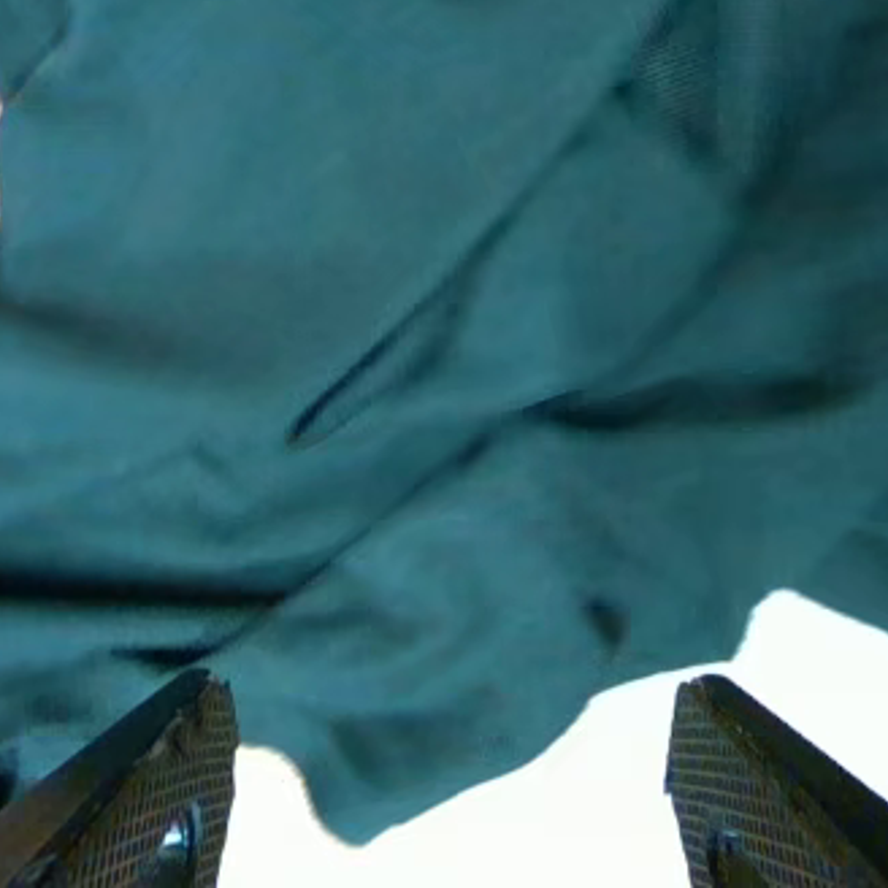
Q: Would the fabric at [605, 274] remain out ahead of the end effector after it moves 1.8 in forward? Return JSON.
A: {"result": true}
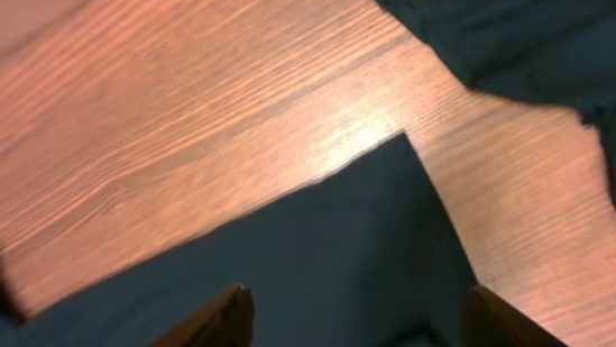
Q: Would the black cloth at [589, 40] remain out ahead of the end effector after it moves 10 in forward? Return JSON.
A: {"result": false}
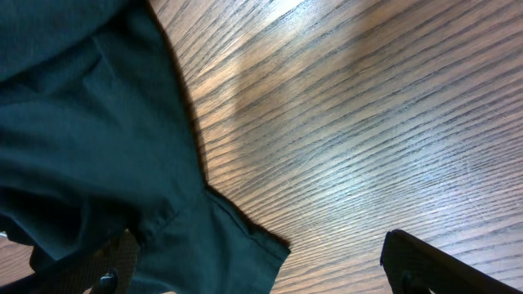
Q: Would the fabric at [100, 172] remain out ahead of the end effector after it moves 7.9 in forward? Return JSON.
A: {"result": false}
